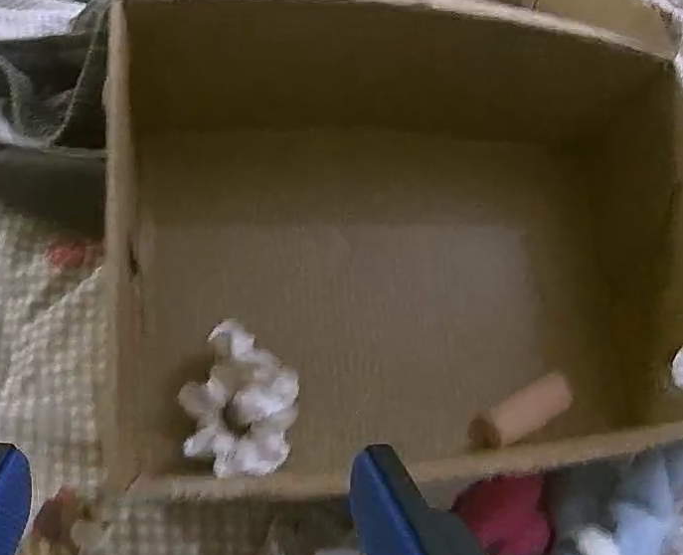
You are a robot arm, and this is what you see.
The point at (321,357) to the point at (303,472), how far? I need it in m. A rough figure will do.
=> Just about 0.06 meters.
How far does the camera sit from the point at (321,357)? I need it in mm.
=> It's about 289 millimeters away.
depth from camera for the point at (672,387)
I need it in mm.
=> Roughly 299 millimeters from the viewpoint.
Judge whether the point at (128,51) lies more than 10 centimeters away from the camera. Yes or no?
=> yes
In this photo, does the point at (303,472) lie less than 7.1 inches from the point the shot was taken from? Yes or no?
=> no
